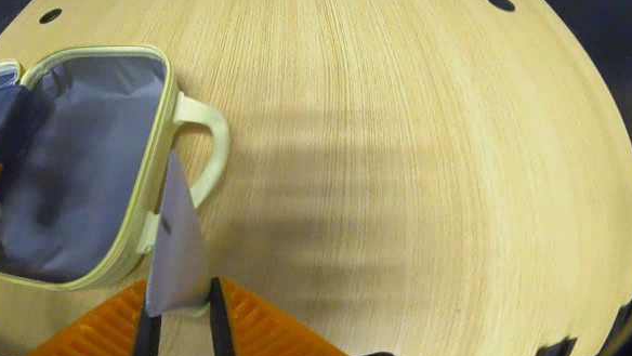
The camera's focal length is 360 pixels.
### Looking at this photo, what's the depth of the pale wood-grain table located at (x=415, y=149) (centimetres)? A rough figure will do.
36

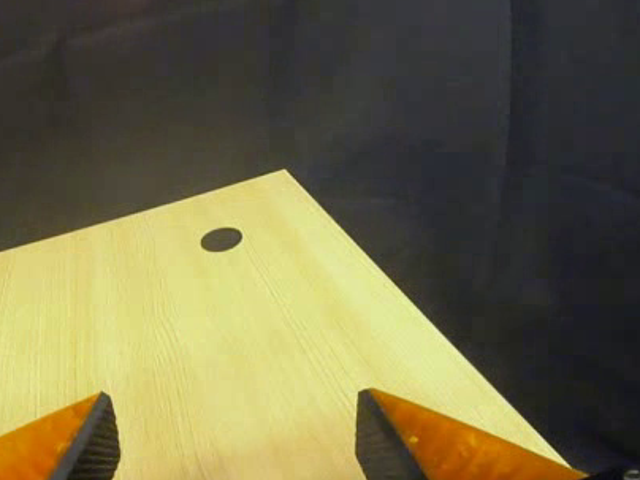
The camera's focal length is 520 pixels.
### Looking at this photo, what's the depth of the point at (x=624, y=49) (centimetres)? A rough figure will do.
50

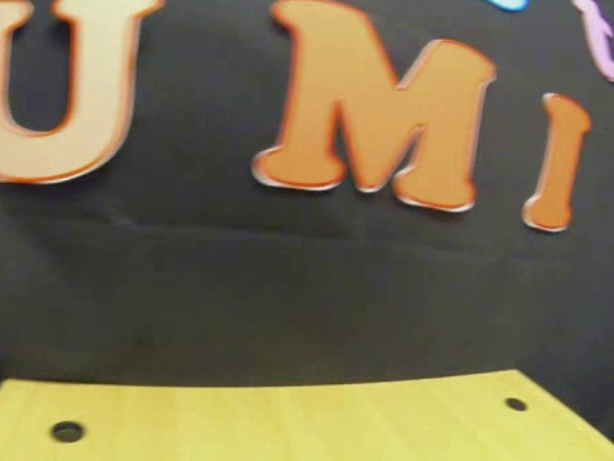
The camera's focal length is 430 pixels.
### Looking at this photo, what's the depth of the desk located at (x=281, y=452) (centimetres)? A rough figure will do.
52

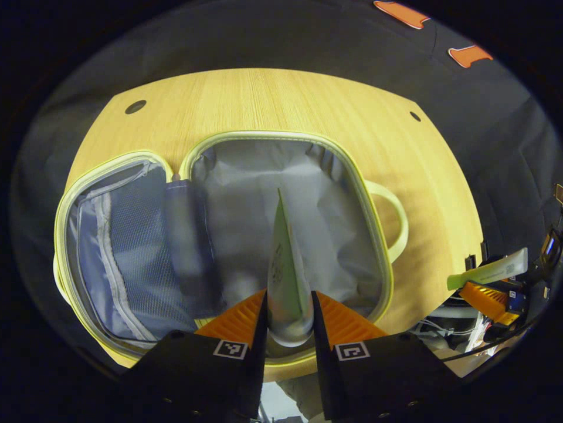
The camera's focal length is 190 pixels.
### Looking at this photo, what's the depth of the open suitcase located at (x=222, y=234) (centimetres)? A rough figure will do.
24

